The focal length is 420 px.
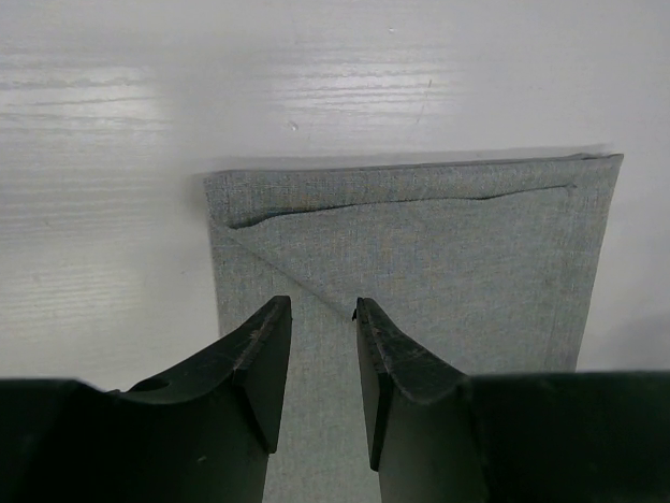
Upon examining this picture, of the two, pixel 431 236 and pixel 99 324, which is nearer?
pixel 99 324

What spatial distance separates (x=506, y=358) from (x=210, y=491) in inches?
10.99

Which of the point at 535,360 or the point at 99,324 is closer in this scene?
the point at 99,324

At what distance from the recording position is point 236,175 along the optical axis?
8.05 inches

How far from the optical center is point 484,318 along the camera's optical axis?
28.4 cm

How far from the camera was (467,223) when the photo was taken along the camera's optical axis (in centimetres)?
25.2

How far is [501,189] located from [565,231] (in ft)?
0.20

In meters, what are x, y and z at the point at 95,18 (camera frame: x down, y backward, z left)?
(-0.096, -0.175, 0.100)

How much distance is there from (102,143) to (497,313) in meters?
0.25

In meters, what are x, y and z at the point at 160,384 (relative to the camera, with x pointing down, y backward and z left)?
(0.023, -0.074, 0.031)

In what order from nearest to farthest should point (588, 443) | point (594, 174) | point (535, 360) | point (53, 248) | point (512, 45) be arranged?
point (588, 443), point (53, 248), point (512, 45), point (594, 174), point (535, 360)

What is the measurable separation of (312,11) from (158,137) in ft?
0.30

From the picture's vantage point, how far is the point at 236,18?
190mm

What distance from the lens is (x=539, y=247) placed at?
0.908ft

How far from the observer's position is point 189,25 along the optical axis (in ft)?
0.61

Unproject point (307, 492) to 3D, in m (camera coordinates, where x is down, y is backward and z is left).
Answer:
(0.168, -0.288, 0.019)

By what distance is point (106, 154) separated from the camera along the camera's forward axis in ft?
0.63

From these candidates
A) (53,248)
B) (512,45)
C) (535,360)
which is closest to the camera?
(53,248)

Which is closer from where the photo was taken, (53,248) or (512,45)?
(53,248)

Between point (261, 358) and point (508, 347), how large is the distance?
10.01 inches

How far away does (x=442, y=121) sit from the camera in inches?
9.16

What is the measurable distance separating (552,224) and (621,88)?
9.2 cm

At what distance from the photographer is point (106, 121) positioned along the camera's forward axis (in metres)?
0.19
